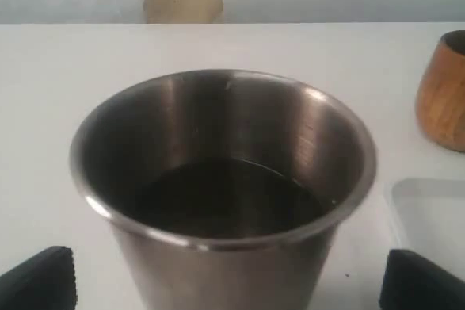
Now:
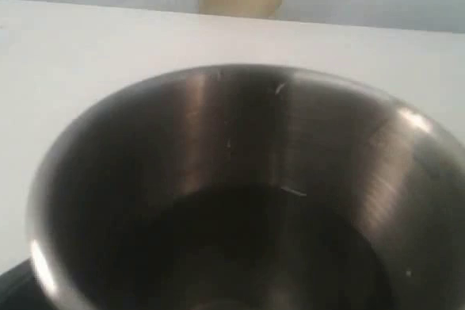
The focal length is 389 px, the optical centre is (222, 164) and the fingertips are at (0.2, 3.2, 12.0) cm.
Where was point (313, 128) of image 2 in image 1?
[255, 112]
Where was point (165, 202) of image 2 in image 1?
[157, 174]
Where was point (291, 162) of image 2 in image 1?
[242, 138]
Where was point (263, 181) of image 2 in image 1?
[224, 154]
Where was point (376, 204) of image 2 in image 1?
[304, 157]
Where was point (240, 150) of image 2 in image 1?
[205, 133]
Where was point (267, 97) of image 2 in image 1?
[221, 92]
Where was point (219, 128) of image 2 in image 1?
[189, 120]
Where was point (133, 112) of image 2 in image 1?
[127, 110]
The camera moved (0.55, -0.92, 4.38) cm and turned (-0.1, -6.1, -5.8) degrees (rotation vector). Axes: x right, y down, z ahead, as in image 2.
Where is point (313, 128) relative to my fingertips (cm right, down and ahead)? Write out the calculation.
In image 1: (255, 112)
Lens distortion: small
With the camera's turn undone = (255, 112) rotated by (0.1, 6.1, 5.8) degrees = (302, 116)
Disparity in y = 116 - 128 = -12 px
Pixels from centre = 116 - 164 = -48 px
Depth = (focal length * move down - pixels from centre * move ahead) / disparity = (389 * (-0.92) - (-48) * 4.38) / (-12) = (-357.88 - (-210.24)) / (-12) = -147.64 / (-12) = 12.3 cm
Right of the camera = (x - centre x) * depth / focal length = (313 - 222) * 12.3 / 389 = 2.9 cm
Down from the camera = (y - centre y) * depth / focal length = (128 - 164) * 12.3 / 389 = -1.1 cm
From the fingertips = (right, down, depth) - fingertips = (2.9, -1.1, 12.3) - (0.2, 3.2, 12.0) = (2.7, -4.3, 0.3) cm
Is that point where the fingertips would close? no
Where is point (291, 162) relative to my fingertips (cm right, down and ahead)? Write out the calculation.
In image 1: (242, 138)
Lens distortion: small
With the camera's turn undone = (242, 138) rotated by (0.1, 6.1, 5.8) degrees = (286, 141)
Disparity in y = 141 - 162 = -21 px
Pixels from centre = 141 - 164 = -23 px
Depth = (focal length * move down - pixels from centre * move ahead) / disparity = (389 * (-0.92) - (-23) * 4.38) / (-21) = (-357.88 - (-100.74)) / (-21) = -257.14 / (-21) = 12.2 cm
Right of the camera = (x - centre x) * depth / focal length = (291 - 222) * 12.2 / 389 = 2.2 cm
Down from the camera = (y - centre y) * depth / focal length = (162 - 164) * 12.2 / 389 = -0.1 cm
From the fingertips = (right, down, depth) - fingertips = (2.2, -0.1, 12.2) - (0.2, 3.2, 12.0) = (2.0, -3.3, 0.2) cm
Is that point where the fingertips would close? no
